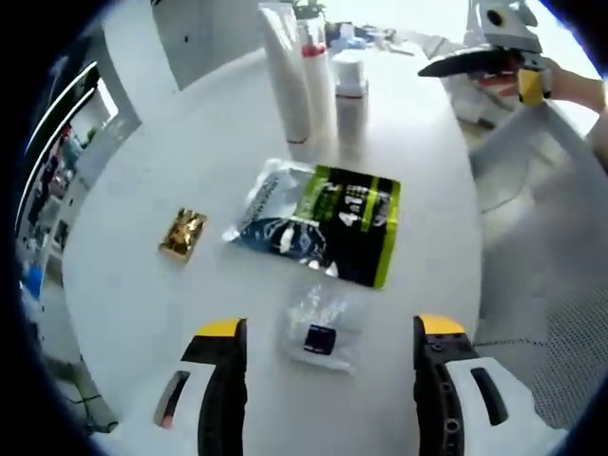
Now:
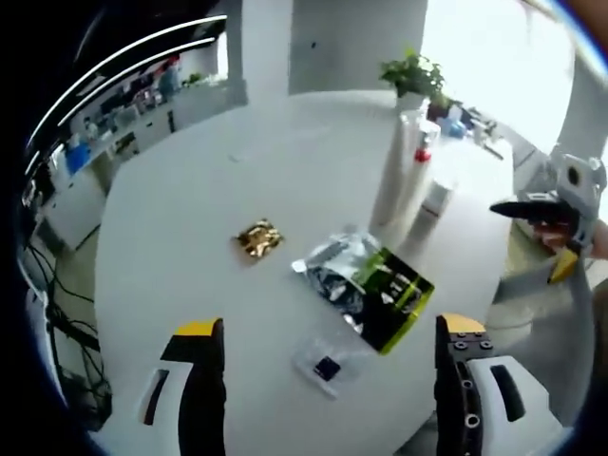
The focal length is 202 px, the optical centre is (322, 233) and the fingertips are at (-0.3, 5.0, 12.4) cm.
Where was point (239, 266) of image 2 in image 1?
[174, 269]
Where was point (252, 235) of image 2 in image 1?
[174, 232]
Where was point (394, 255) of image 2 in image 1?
[333, 167]
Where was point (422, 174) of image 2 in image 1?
[321, 69]
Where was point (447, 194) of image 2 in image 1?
[359, 68]
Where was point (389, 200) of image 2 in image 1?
[296, 107]
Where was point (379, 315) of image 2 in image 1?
[349, 244]
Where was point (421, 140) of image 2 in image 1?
[304, 36]
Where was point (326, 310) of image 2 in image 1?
[284, 267]
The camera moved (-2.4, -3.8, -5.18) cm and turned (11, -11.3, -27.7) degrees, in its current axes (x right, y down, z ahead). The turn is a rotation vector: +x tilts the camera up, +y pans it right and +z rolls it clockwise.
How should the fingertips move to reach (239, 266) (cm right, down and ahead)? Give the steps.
In image 1: (174, 269)
Lens distortion: too large to triangulate
Estimated depth ~ 25.4 cm
Right of the camera ~ -11.2 cm
Down from the camera ~ 4.5 cm
From the fingertips = (right, down, depth) - fingertips = (-11.2, 4.5, 25.4) - (-0.3, 5.0, 12.4) = (-10.9, -0.5, 13.0) cm
Between the fingers? no
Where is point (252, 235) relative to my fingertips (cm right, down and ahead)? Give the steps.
In image 1: (174, 232)
Lens distortion: too large to triangulate
Estimated depth ~ 28.8 cm
Right of the camera ~ -10.5 cm
Down from the camera ~ 0.3 cm
From the fingertips = (right, down, depth) - fingertips = (-10.5, 0.3, 28.8) - (-0.3, 5.0, 12.4) = (-10.2, -4.7, 16.4) cm
Between the fingers? no
